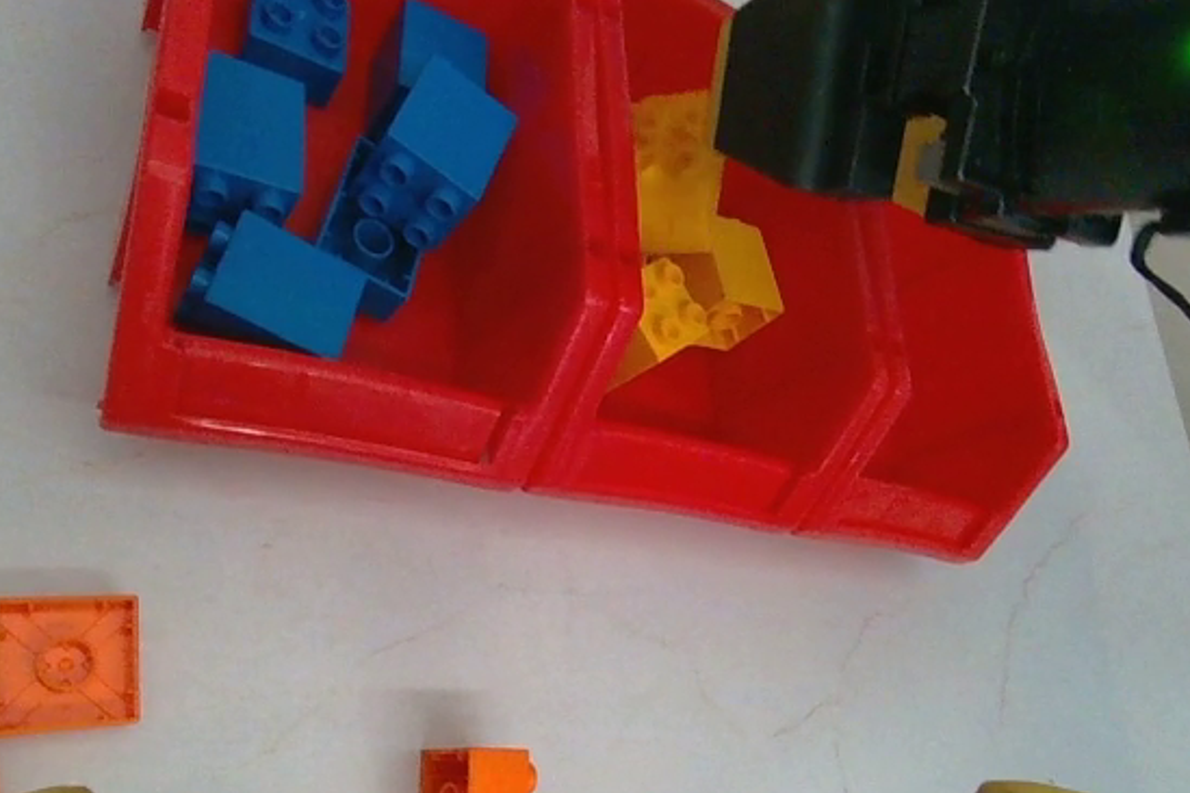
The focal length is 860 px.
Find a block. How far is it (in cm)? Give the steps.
Position in the image: (248, 154)
Opposite edges: (244, 211), (259, 67)
Span in the image = √((259 − 244)² + (211 − 67)²) = 145 px
Physical span ≈ 4.3 cm
Depth = focal length × physical span / span in the image = 860 × 4.3 / 145 = 25.5 cm
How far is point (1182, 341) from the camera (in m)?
0.673
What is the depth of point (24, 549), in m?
0.214
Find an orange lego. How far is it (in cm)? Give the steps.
Position in the image: (66, 653)
Opposite edges: (63, 599), (63, 729)
Span in the image = 729 − 599 = 130 px
Physical span ≈ 3.1 cm
Depth = focal length × physical span / span in the image = 860 × 3.1 / 130 = 20.5 cm
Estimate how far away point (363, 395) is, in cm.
22.7
